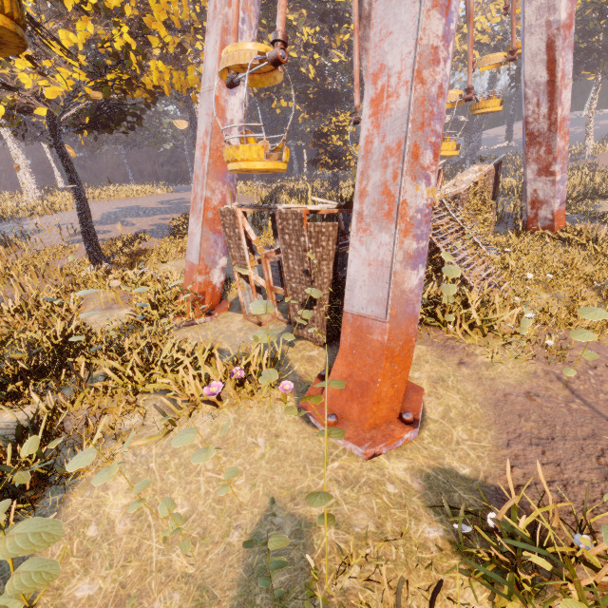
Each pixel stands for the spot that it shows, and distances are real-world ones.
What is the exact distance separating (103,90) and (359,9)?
39.6 feet

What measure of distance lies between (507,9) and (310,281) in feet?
77.3

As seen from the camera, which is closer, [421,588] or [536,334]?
[421,588]

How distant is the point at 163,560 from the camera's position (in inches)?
184

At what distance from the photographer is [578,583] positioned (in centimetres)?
309

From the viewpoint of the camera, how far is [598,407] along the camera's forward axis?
6027mm

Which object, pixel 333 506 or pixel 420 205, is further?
pixel 420 205

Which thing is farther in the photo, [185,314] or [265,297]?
[265,297]

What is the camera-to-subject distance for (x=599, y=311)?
210 inches

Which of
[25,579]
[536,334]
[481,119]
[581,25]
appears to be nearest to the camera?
[25,579]

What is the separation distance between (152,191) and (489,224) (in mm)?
47648

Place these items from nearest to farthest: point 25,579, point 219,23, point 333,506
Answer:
point 25,579
point 333,506
point 219,23

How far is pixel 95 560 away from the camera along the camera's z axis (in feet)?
15.4

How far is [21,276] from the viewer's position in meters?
16.0

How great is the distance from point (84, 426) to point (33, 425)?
0.88 meters

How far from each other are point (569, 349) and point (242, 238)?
9.15m

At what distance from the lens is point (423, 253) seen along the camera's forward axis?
5809mm

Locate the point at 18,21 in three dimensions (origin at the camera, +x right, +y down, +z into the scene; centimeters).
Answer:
(-429, -425, 457)

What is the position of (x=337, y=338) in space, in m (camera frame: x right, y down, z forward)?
(1.02, 1.05, 9.20)

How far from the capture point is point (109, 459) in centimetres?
607

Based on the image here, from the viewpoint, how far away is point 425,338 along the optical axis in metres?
8.59

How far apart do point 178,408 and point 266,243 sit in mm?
14644

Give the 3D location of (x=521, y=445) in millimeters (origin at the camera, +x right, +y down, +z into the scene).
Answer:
(3980, 2587, 5574)
